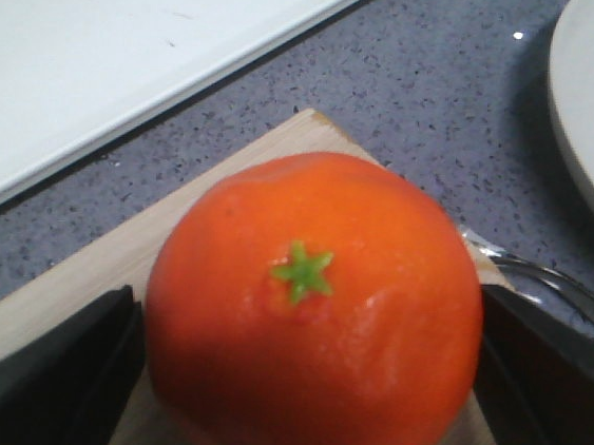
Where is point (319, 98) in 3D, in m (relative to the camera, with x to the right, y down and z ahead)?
(0.009, -0.049, 0.201)

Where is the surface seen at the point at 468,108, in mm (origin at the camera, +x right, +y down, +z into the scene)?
(68, -45, 203)

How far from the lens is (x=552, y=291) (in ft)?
0.533

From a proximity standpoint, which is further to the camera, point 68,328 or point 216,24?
point 216,24

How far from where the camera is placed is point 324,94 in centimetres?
20.3

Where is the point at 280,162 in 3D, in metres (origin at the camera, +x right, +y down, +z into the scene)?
(-0.003, -0.012, 0.102)

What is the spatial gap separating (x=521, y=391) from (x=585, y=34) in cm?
16.3

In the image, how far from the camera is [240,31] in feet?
0.700

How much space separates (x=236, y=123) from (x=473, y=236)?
0.093 meters

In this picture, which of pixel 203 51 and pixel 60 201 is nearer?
pixel 60 201

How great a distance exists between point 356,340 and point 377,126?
13.2 cm

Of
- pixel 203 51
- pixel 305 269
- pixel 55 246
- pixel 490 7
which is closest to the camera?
pixel 305 269

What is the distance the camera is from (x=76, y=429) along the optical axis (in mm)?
82

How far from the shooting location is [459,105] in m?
0.204

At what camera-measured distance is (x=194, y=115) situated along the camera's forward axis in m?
0.194

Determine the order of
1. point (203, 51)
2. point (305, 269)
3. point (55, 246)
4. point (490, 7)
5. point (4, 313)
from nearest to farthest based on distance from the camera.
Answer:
point (305, 269), point (4, 313), point (55, 246), point (203, 51), point (490, 7)

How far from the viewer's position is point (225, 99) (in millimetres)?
199

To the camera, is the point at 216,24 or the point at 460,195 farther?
the point at 216,24

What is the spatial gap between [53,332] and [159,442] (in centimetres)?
4.9

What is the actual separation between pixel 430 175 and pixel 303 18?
0.269 ft

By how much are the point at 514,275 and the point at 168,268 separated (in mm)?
116

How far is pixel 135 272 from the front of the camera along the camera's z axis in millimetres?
145

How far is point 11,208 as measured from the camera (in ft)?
0.558
